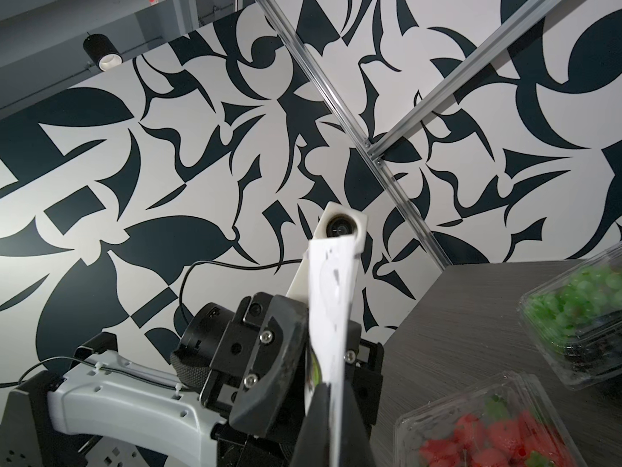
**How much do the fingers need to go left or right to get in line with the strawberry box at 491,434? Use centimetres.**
right: 18

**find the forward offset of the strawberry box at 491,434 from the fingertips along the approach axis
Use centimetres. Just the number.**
14

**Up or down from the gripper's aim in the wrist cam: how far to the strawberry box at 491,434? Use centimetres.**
down: 27

